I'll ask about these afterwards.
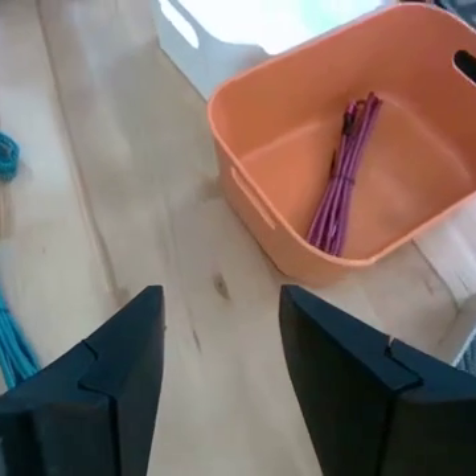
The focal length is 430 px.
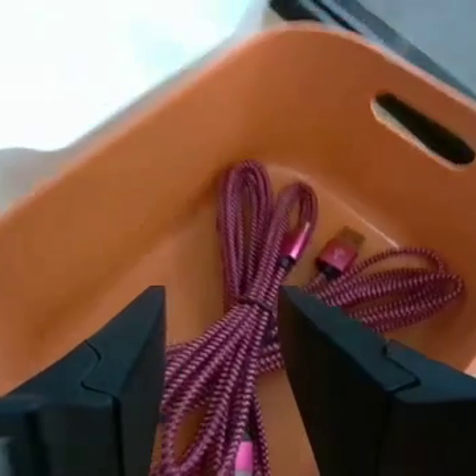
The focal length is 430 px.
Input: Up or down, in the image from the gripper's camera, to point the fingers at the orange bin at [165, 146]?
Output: Looks like up.
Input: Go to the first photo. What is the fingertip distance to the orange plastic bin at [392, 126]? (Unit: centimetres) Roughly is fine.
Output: I estimate 31 centimeters.
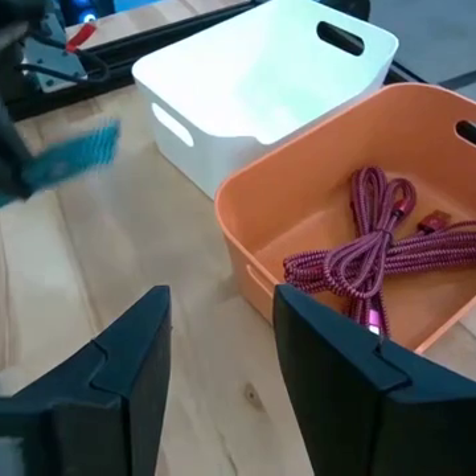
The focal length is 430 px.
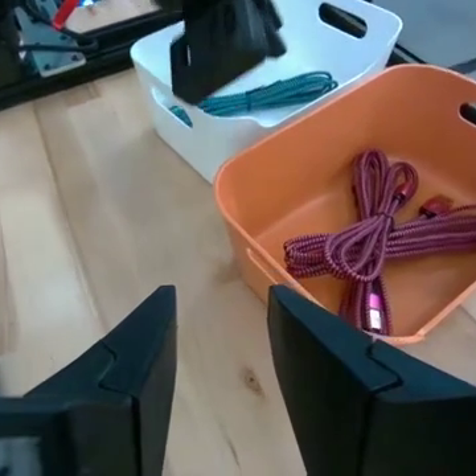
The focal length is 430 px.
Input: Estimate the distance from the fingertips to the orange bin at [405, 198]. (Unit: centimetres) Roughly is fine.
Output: That's about 25 centimeters.
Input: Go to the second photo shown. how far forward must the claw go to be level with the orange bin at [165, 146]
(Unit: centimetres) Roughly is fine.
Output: The orange bin at [165, 146]: 8 centimeters.
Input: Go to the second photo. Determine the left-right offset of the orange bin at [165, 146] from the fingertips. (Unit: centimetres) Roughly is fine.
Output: Probably 2 centimeters left.
